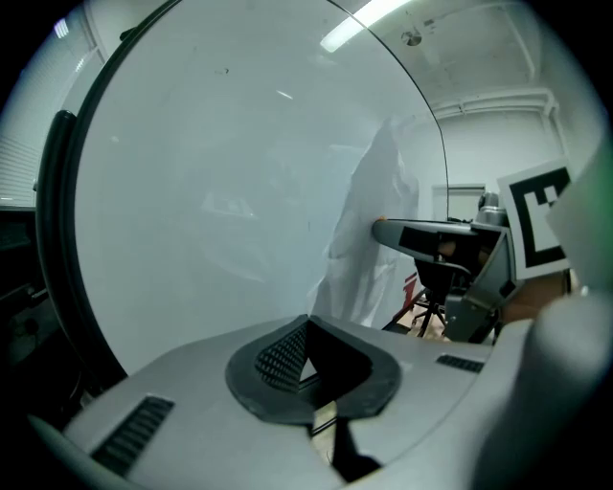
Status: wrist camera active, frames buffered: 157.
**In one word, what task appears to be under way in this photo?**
Wiping

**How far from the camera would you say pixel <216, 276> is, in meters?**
0.098 m.

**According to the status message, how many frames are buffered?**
The status message reports 157 buffered frames.

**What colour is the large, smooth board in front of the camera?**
The large board is white.

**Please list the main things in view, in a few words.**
Whiteboard, grippers, black-and-white marker, office chair, ceiling light

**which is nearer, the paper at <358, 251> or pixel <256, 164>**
Pixel <256, 164>.

